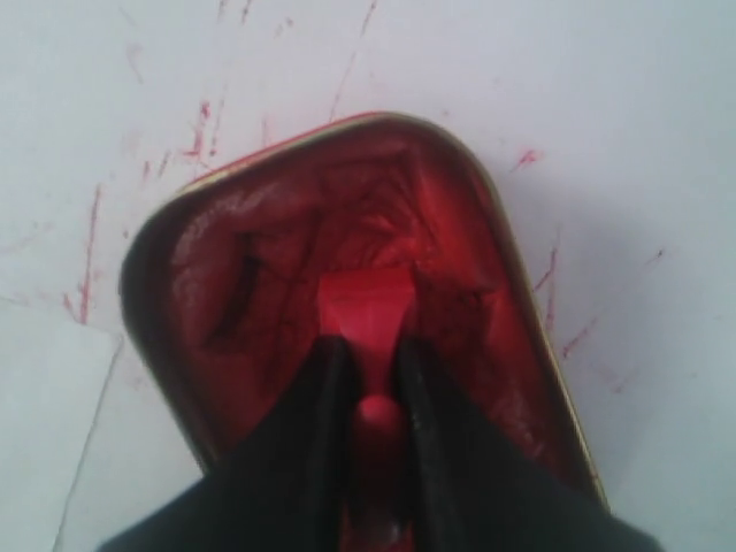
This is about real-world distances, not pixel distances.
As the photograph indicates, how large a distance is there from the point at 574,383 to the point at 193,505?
12.1cm

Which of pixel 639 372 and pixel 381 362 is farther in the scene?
pixel 639 372

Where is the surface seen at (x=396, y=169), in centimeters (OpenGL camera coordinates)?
(0.6, 1.8, -12.3)

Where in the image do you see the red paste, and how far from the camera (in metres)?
(242, 288), 0.126 metres

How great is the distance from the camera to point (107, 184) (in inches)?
5.28

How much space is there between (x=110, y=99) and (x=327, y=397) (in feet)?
0.287

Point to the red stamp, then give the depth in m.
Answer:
(365, 301), 0.110 m

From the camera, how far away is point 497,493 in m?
0.066

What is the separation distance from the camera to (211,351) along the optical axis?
0.417 feet

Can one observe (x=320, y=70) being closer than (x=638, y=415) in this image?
Yes

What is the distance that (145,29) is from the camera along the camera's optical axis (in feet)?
0.418

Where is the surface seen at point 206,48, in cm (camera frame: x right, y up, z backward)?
(-3.6, 4.6, -13.0)

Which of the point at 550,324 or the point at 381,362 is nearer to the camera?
the point at 381,362

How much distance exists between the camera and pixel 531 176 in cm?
14.3

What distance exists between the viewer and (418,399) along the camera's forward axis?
0.090 metres

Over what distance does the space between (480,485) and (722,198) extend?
0.121 metres

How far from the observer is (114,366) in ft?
0.472

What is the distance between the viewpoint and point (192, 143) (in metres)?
0.134

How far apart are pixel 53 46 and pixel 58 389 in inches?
3.23
